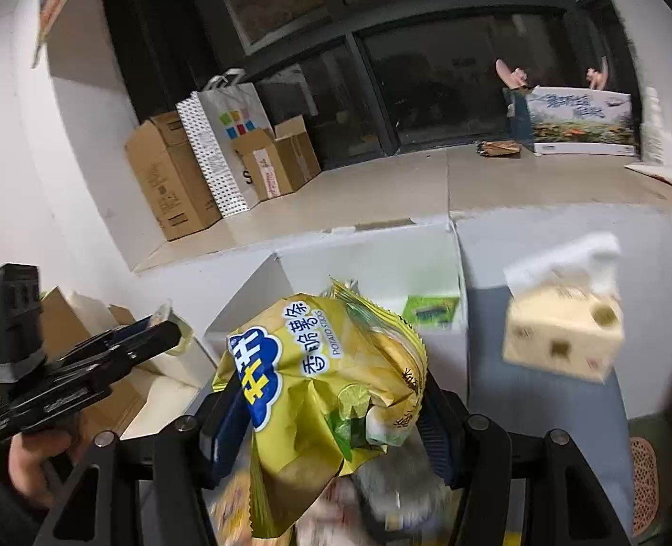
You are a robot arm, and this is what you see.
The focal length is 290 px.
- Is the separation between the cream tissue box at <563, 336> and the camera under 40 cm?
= yes
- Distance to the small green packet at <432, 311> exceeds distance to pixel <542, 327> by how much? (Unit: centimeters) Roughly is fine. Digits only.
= 16
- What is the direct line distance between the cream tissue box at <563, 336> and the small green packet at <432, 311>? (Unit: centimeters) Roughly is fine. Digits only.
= 20
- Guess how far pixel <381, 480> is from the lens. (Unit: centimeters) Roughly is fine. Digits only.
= 18
